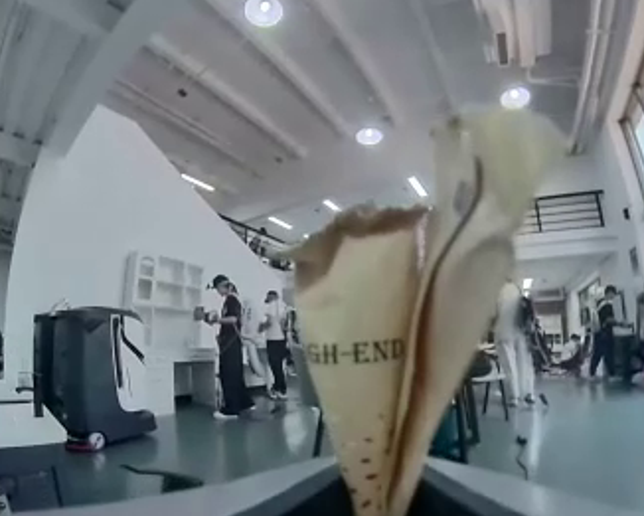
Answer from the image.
- From this vantage point, how far off is the packet at (x=402, y=335) (m)?
- About 0.07 metres.
- Camera-to-spot at pixel (x=277, y=451) range (m)?
- The camera is 2.08 metres from the spot at pixel (x=277, y=451).
- Which would the camera see as farther away: the spot at pixel (x=615, y=72) or the spot at pixel (x=512, y=224)?
- I'd go with the spot at pixel (x=615, y=72).
